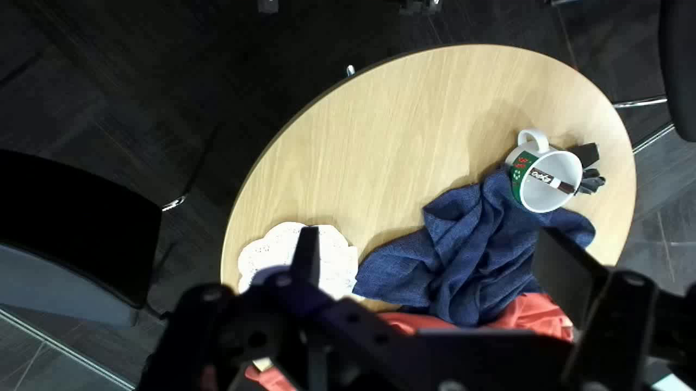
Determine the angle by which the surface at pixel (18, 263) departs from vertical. 68°
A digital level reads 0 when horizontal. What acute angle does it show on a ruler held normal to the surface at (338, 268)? 77°
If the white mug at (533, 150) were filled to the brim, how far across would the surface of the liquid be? 11 centimeters
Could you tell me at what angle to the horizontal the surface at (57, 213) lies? 88°
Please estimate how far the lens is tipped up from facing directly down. 30°
